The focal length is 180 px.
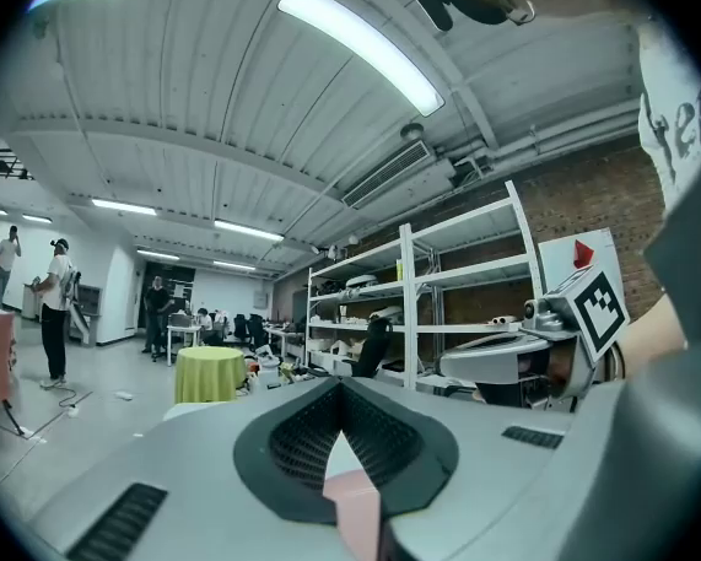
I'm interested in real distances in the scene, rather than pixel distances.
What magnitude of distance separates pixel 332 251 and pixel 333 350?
4.804 ft

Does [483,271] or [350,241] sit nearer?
[483,271]

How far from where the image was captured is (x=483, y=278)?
4.791ft

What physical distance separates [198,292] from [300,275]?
336.5 centimetres

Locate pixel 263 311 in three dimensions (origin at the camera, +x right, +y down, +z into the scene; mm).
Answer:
(-2988, 1057, 5953)

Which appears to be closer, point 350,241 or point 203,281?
point 350,241

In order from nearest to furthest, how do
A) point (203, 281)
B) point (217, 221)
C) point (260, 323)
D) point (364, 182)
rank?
point (364, 182) → point (217, 221) → point (260, 323) → point (203, 281)

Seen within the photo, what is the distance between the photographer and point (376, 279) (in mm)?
2417

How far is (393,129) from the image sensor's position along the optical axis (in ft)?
4.83

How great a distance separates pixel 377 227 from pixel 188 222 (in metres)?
3.58

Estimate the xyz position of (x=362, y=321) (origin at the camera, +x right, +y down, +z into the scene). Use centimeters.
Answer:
(14.9, 49.0, 221.2)

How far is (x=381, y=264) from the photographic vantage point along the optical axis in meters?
2.59

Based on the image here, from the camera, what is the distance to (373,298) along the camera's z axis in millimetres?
2806

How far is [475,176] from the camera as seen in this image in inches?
65.32

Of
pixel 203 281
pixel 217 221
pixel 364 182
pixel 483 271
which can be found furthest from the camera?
pixel 203 281

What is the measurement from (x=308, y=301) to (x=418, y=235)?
2.12m

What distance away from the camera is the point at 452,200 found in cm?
204.3

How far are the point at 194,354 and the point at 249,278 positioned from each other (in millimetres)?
5118

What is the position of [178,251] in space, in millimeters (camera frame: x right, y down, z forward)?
(-4761, -839, 3982)

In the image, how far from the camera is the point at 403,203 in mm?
2299

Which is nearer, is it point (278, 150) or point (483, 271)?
point (483, 271)

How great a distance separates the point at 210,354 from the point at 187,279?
17.368 ft

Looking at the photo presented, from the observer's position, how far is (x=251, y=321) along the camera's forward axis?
3693 mm
